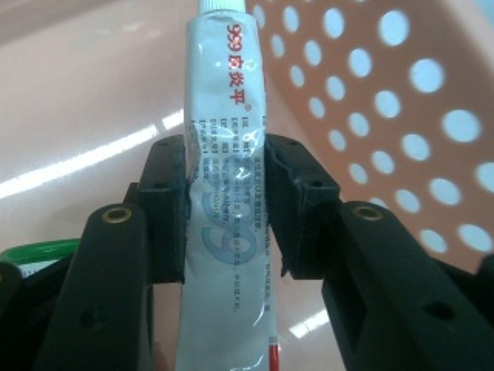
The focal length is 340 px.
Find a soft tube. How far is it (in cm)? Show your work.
Position in the image: (230, 186)
Opposite edges: (189, 184), (265, 187)
Span in pixels = sqrt((265 - 189)^2 + (187 - 184)^2) = 76 px
Real span ≈ 2.2 cm
Distance from the camera = focal length * real span / span in pixels = 340 * 2.2 / 76 = 9.8 cm
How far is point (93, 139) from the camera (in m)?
0.14
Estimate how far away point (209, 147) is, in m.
0.10
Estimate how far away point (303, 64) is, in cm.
12.5
